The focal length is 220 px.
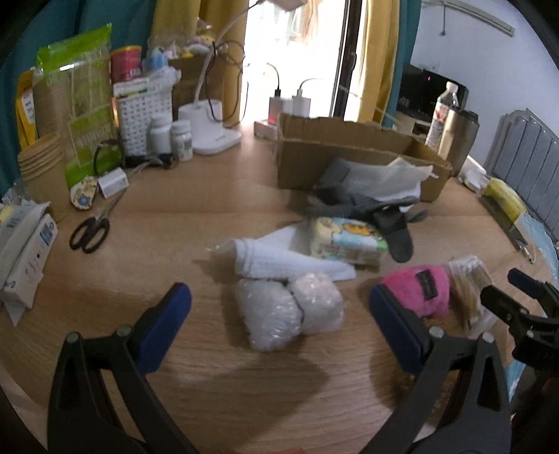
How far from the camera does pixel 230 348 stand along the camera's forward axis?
125 mm

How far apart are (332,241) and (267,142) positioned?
0.282 m

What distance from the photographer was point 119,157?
0.261 meters

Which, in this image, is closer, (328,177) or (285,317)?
(285,317)

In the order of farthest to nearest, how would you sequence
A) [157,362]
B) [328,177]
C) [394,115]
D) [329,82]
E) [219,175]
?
[329,82] > [394,115] > [219,175] > [328,177] > [157,362]

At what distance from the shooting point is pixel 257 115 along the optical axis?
1916mm

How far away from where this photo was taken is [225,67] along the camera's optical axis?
0.334 metres

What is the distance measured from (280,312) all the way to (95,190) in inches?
11.44

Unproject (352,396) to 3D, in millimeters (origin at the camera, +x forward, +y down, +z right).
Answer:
(102, 113, 50)

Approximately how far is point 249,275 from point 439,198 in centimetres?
34.7

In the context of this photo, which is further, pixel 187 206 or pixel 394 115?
pixel 394 115

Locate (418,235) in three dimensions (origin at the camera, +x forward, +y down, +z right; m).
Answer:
(0.221, 0.012, 0.172)

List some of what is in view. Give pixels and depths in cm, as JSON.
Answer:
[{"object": "pink plush", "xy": [419, 290], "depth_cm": 13.3}, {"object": "rolled white towel", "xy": [280, 260], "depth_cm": 13.9}, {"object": "printed tissue pack", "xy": [346, 241], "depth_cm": 16.4}]

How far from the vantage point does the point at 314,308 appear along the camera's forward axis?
4.55 inches

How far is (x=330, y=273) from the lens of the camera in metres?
0.166

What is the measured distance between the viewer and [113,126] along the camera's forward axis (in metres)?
0.240

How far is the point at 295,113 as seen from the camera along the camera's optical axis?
1.419 ft

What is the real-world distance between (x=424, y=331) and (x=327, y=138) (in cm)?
32.6
